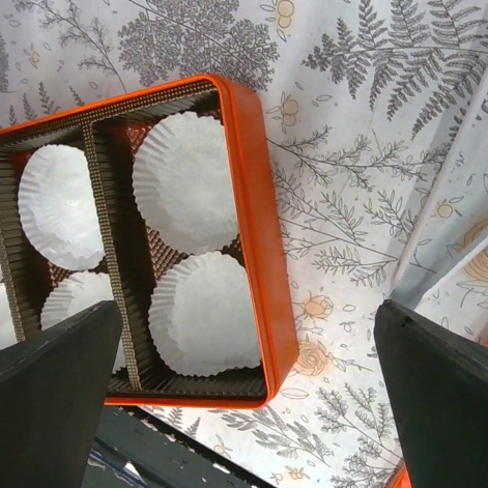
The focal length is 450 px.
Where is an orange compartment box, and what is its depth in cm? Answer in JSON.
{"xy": [105, 126], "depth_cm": 29.8}
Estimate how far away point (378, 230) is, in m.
0.285
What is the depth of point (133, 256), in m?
0.319
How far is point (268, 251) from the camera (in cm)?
27.8
